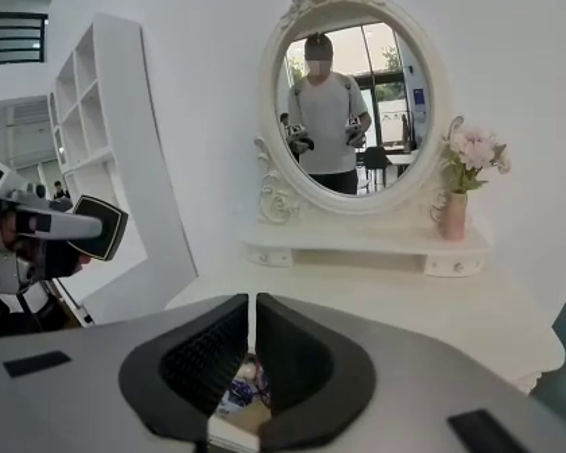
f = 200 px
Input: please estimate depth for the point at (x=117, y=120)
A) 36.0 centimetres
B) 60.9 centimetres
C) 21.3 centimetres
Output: B
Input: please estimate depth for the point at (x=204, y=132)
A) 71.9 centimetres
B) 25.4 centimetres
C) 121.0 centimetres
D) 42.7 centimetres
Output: A
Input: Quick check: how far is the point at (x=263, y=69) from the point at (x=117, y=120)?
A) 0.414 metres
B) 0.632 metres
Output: B
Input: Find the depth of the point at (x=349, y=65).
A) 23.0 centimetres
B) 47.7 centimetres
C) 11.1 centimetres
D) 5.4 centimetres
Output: B
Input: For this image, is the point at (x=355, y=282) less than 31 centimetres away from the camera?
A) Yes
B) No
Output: B
